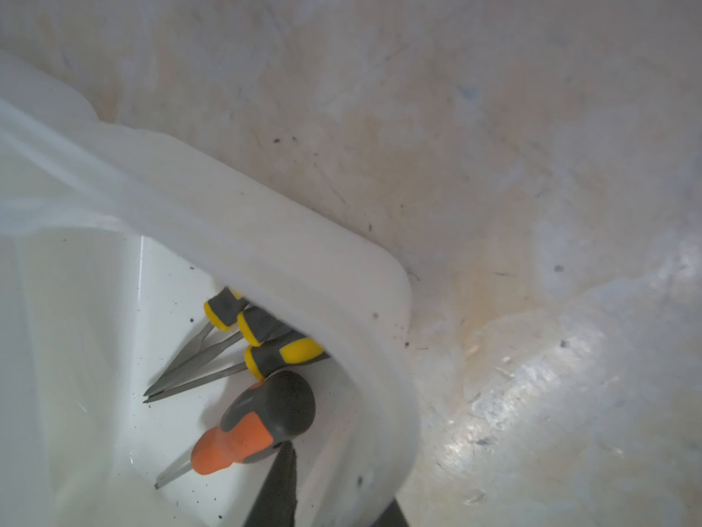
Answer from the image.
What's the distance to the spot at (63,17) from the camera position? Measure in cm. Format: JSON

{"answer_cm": 13.1}

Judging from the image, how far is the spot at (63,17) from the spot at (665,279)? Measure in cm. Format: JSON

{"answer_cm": 25.4}

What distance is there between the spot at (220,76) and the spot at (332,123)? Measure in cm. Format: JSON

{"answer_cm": 5.1}

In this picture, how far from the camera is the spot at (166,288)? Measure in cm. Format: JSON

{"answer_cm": 14.5}

